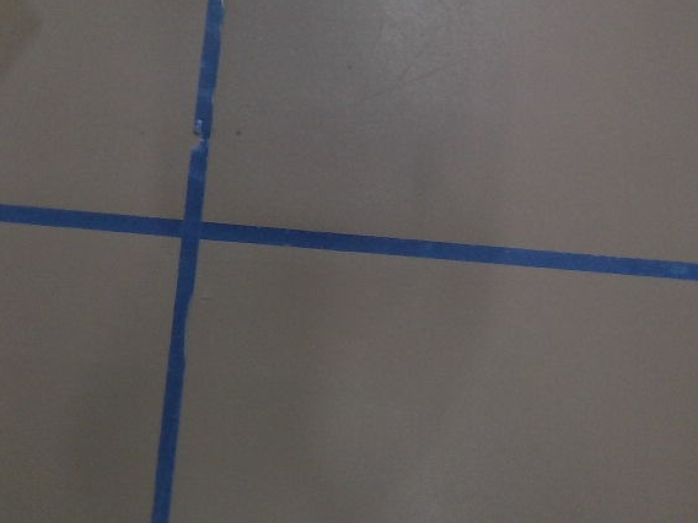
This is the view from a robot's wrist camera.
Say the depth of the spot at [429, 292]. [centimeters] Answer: 32.5 centimeters
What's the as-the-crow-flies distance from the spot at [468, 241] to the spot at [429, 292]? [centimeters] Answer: 3.8 centimeters
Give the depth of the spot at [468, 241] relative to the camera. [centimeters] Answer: 32.6 centimeters
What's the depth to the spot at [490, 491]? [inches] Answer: 12.7 inches
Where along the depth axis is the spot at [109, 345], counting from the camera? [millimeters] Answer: 320 millimeters
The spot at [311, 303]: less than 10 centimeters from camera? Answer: No
